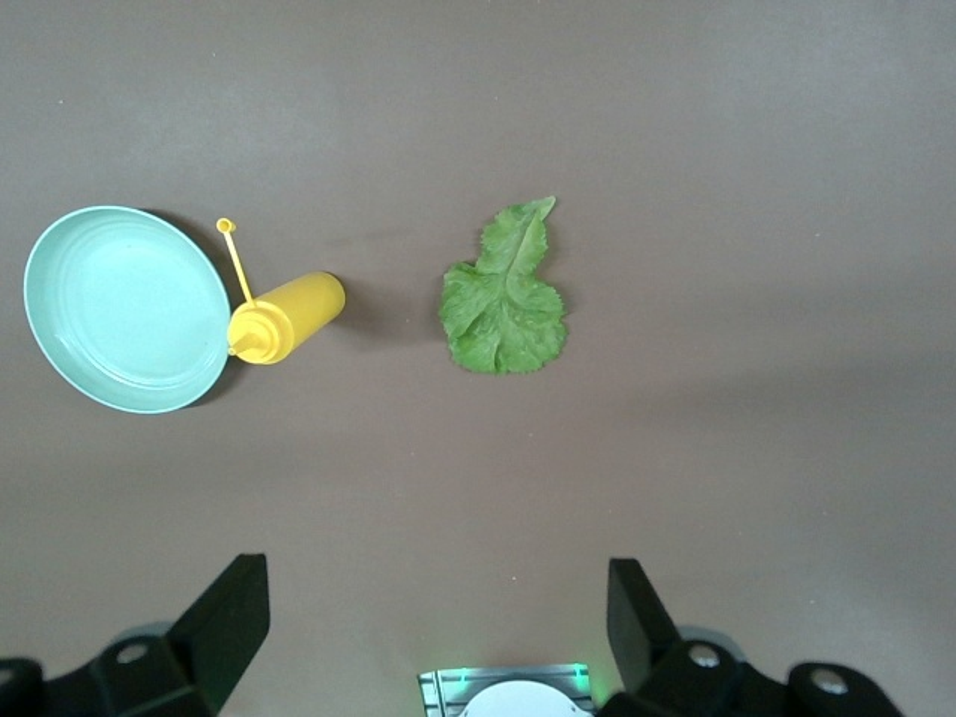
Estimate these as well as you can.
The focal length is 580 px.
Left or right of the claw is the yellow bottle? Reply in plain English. Confirmed: left.
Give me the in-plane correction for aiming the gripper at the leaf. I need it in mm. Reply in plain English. Move 31 millimeters to the right and 61 millimeters up.
